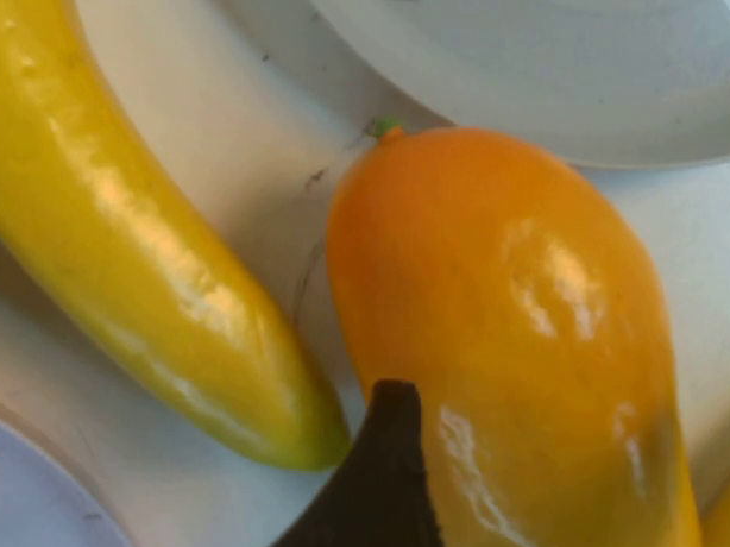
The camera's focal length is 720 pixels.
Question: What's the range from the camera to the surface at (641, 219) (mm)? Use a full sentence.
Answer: By my estimate, the surface at (641, 219) is 180 mm from the camera.

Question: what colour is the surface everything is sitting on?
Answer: It's an off-white colour.

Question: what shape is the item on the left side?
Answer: It's long and gently curved, like a banana.

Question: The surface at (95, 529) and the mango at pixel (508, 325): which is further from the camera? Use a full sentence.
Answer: Out of the surface at (95, 529) and the mango at pixel (508, 325), the one further from the camera is the surface at (95, 529).

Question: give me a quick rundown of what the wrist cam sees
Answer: Close-up of some shiny fake-looking fruit on a pale surface, with parts of round, light-coloured dishes at the edges. A dark gripper tip pokes in from the bottom.

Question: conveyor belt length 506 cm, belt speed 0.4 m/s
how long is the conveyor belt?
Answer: The conveyor belt is 506 cm long.

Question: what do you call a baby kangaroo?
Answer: A joey

